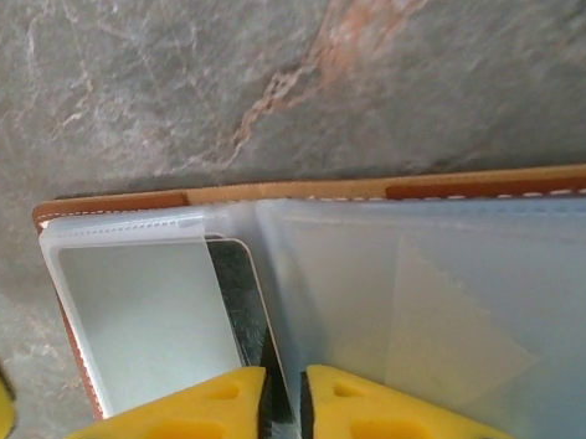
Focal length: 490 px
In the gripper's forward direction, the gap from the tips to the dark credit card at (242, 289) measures 0.2 inches.
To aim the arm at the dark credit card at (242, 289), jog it 0.3 inches to the left and 0.7 inches up.
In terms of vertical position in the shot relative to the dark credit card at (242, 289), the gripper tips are further down.
